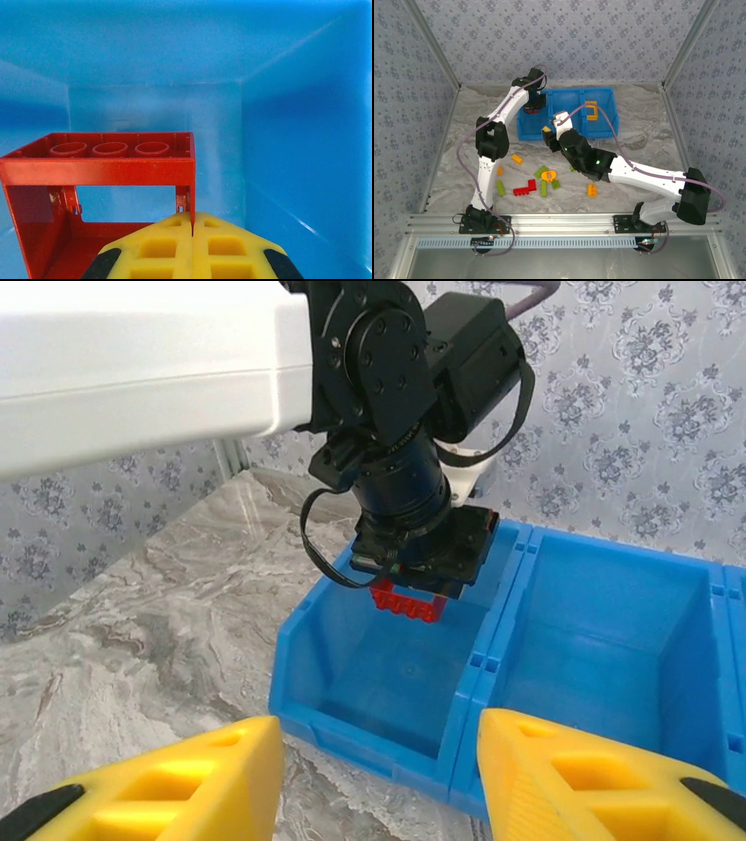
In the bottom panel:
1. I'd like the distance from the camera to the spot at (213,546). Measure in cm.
around 62.5 centimetres
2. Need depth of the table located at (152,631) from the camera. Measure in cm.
around 50.9 centimetres
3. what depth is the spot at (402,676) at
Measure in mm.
around 438 millimetres
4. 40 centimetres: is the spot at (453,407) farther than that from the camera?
nope
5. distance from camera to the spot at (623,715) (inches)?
around 15.4 inches
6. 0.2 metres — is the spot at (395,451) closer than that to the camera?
nope
